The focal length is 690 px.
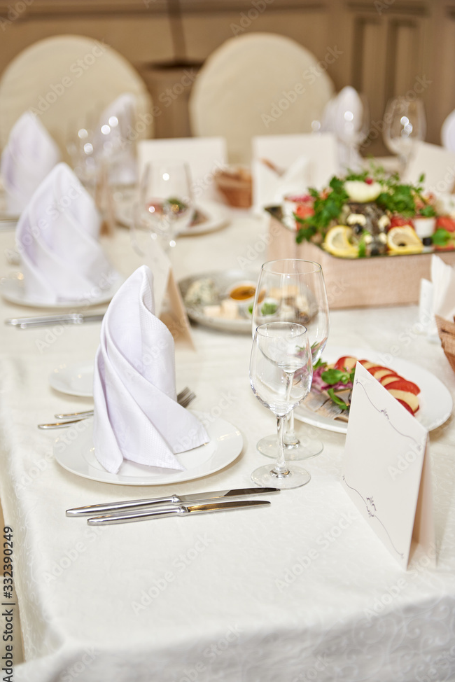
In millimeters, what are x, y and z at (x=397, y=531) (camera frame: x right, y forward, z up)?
(169, 687, -190)

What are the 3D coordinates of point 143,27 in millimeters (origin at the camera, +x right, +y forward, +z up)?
(-414, 3431, 1552)

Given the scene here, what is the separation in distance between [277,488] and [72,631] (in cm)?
29

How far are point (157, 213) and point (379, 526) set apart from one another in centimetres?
94

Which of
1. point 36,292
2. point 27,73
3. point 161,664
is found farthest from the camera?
point 27,73

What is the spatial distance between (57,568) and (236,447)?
0.88 ft

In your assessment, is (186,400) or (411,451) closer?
(411,451)

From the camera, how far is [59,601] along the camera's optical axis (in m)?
0.65

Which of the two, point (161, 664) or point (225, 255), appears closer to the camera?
point (161, 664)

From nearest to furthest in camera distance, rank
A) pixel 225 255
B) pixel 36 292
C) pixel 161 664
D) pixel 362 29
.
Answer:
pixel 161 664, pixel 36 292, pixel 225 255, pixel 362 29

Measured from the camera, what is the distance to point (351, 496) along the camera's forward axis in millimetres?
805

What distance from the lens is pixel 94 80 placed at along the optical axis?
2.97 meters

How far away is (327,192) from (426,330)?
0.44 m

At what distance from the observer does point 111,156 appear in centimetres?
209

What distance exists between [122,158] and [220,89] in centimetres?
108

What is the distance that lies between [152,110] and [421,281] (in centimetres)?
255

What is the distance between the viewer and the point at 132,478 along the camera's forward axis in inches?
31.8

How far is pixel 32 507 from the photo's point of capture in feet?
2.60

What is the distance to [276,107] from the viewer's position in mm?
3190

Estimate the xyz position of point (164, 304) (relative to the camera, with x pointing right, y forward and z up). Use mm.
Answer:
(-128, 1416, 75)

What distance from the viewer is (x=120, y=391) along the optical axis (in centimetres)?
84

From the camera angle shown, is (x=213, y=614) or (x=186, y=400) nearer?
(x=213, y=614)

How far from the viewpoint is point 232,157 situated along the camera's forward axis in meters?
3.16
